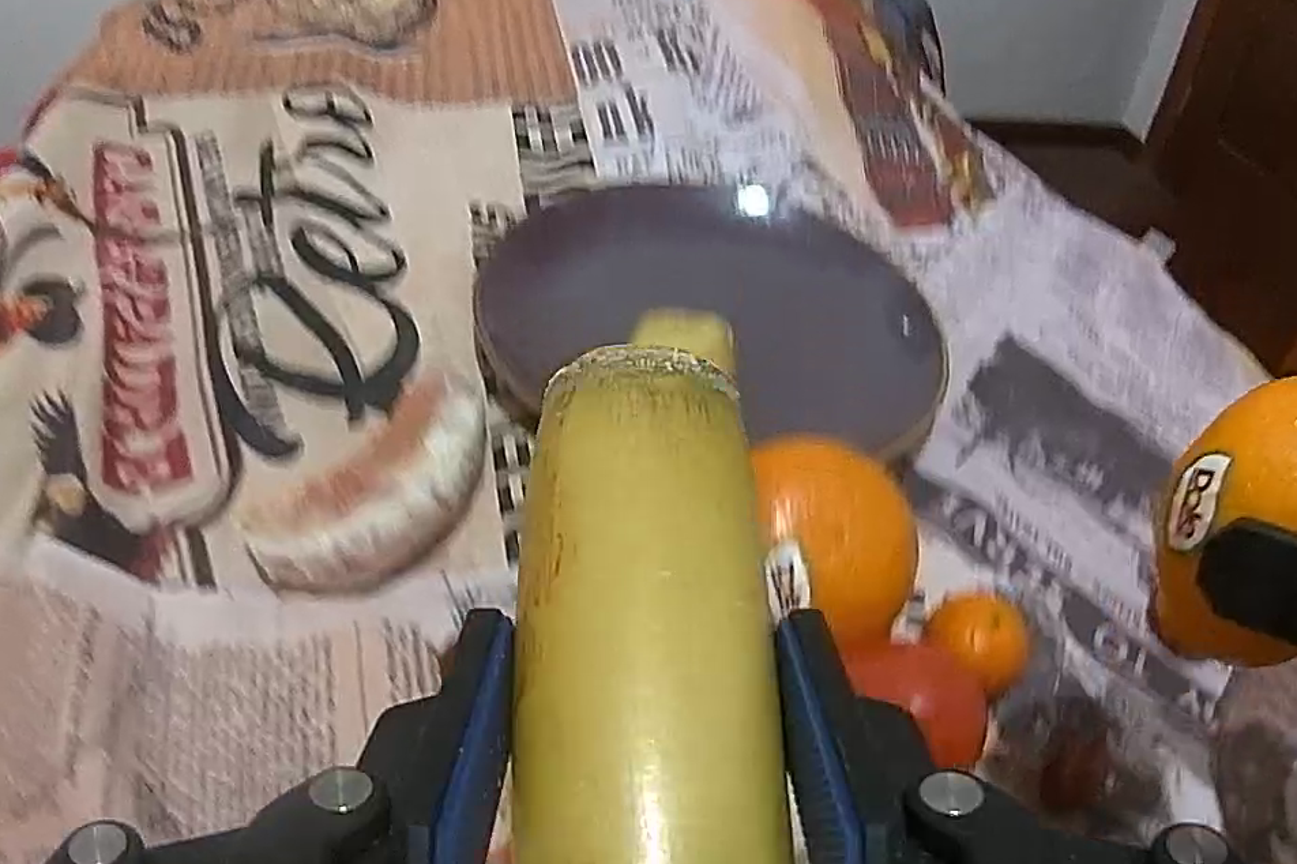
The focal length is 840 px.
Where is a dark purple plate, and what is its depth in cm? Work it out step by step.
Pixel: (841, 349)
Opposite edges: (477, 281), (941, 338)
Apparent size = √((941 − 477)² + (338 − 281)²) = 467 px
Actual size ≈ 19.7 cm
Distance from the camera = focal length × actual size ÷ apparent size = 840 × 19.7 ÷ 467 = 35.4 cm
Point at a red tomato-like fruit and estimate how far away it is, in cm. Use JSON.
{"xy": [909, 675], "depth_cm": 19.6}
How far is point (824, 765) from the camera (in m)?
0.09
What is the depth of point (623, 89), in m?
0.50
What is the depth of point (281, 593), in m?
0.24
